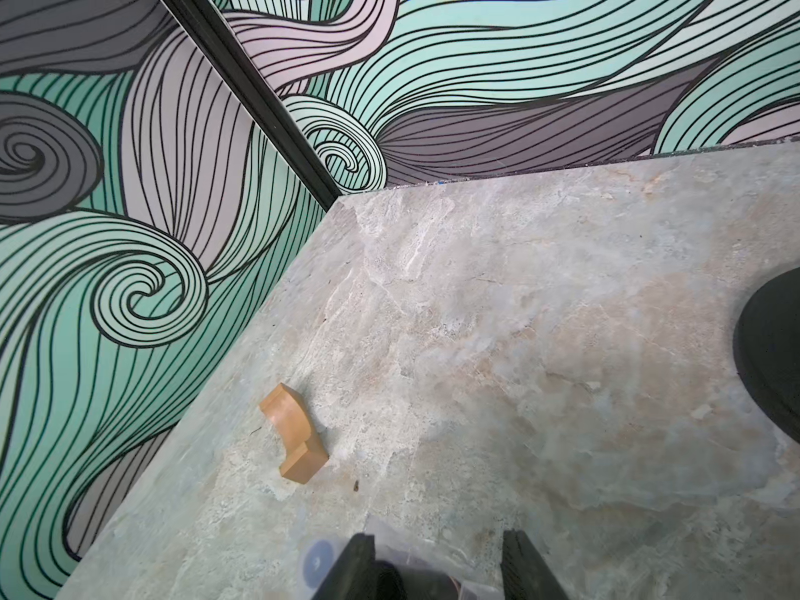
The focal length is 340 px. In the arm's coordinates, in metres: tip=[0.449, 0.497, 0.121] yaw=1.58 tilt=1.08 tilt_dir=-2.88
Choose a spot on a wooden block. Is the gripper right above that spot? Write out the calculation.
Wooden block: at (282, 405)
Going straight down, the gripper lands at: (521, 507)
Offset right in the picture ≈ -0.177 m
Offset up in the picture ≈ 0.065 m
Picture right, in the arm's axes = (cos(yaw), sin(yaw)) = (cos(1.58), sin(1.58)) = (-0.009, 1.000)
Picture up, in the arm's axes = (-sin(yaw), cos(yaw)) = (-1.000, -0.009)
Move = offset right * picture right + offset up * picture up = -0.177 * (-0.009, 1.000) + 0.065 * (-1.000, -0.009) = (-0.063, -0.178) m
Goal = tip + move = (0.449, 0.497) + (-0.063, -0.178) = (0.386, 0.319) m
Length of the move = sqrt((-0.063)^2 + (-0.178)^2) = 0.189 m
Lined up (within 0.02 m)? 0.189 >= 0.02, so no
